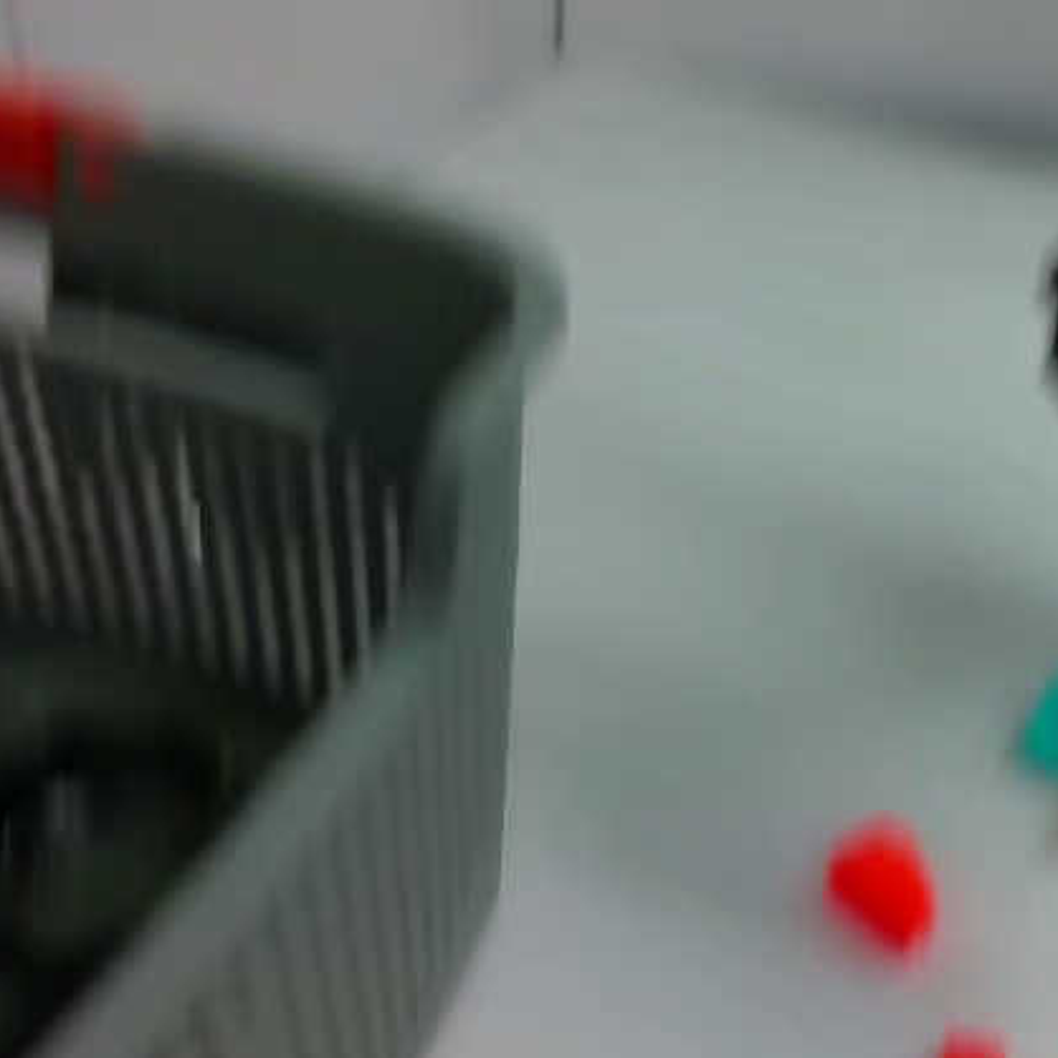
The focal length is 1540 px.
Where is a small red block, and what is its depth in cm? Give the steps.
Pixel: (879, 884)
Opposite edges: (844, 839), (930, 924)
Size in the image = √((930 - 844)² + (924 - 839)²) = 121 px
True size ≈ 3.2 cm
Distance = focal length × true size / size in the image = 1540 × 3.2 / 121 = 40.7 cm
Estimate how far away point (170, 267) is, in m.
0.351
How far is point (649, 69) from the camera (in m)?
0.834
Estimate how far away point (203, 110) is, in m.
0.578
